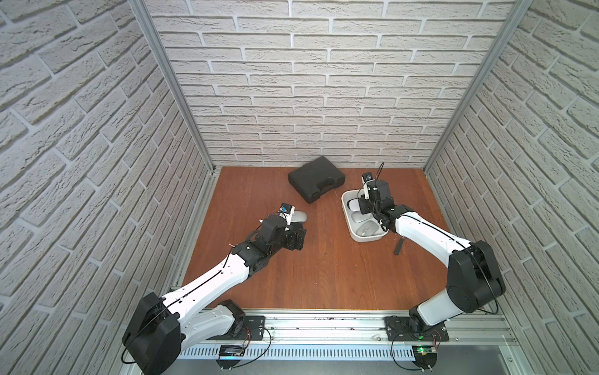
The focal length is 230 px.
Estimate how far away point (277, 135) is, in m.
1.112
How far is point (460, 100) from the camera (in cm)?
96.1
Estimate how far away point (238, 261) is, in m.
0.555
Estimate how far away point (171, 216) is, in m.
0.916
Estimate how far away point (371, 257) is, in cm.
91.7
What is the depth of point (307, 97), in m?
0.959
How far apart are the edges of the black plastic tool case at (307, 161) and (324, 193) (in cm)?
20.2
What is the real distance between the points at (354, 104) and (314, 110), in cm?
17.7
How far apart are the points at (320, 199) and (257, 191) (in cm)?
32.1
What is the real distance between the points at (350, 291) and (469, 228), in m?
0.568
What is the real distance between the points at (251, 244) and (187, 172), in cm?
62.3
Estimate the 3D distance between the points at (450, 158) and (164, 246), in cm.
130.3
